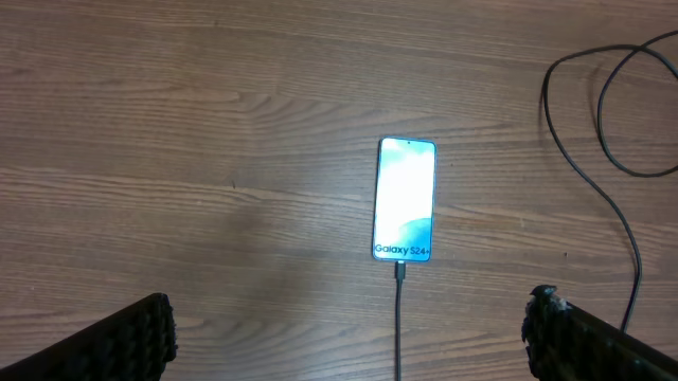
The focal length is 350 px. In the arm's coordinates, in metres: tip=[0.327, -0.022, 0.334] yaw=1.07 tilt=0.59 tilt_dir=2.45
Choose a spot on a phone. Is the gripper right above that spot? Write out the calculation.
Phone: at (406, 173)
Where the gripper would land: (305, 250)
Offset right in the image ~ 0.128 m
Offset up in the image ~ 0.101 m
Image right, in the arm's axes = (cos(yaw), sin(yaw)) = (cos(1.07), sin(1.07)) = (0.480, 0.877)
Image up, in the arm's axes = (-sin(yaw), cos(yaw)) = (-0.877, 0.480)
Move = offset right * image right + offset up * image up = 0.128 * (0.480, 0.877) + 0.101 * (-0.877, 0.480) = (-0.027, 0.161) m
Target = tip + move = (0.327, -0.022) + (-0.027, 0.161) = (0.300, 0.139) m
Length of the move = sqrt((-0.027)**2 + 0.161**2) = 0.163 m
Lined up (within 0.02 m)? 0.163 >= 0.02, so no
